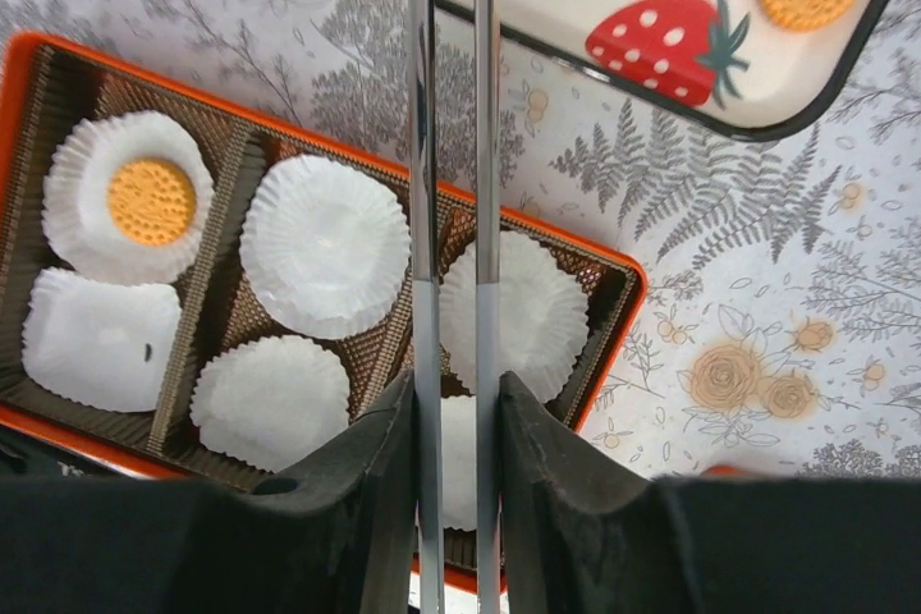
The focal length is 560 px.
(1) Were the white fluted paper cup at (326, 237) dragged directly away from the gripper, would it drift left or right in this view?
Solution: Left.
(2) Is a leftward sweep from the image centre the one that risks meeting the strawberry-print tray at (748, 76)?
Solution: No.
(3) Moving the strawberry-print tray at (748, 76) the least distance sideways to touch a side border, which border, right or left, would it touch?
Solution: Right.
